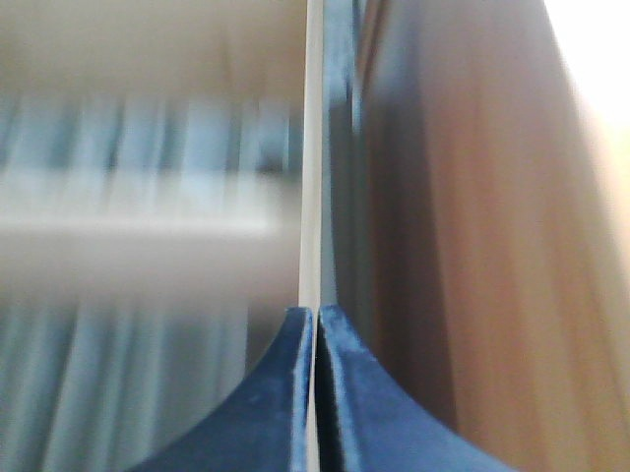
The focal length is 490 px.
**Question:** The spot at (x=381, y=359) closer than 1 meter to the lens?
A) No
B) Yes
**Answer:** B) Yes

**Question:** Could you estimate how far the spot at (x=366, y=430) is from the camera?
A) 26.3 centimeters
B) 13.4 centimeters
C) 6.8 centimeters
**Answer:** C) 6.8 centimeters

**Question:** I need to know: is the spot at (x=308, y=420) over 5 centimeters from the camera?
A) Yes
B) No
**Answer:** A) Yes

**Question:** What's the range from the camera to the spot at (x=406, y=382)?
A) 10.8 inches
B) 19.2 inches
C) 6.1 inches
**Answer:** B) 19.2 inches

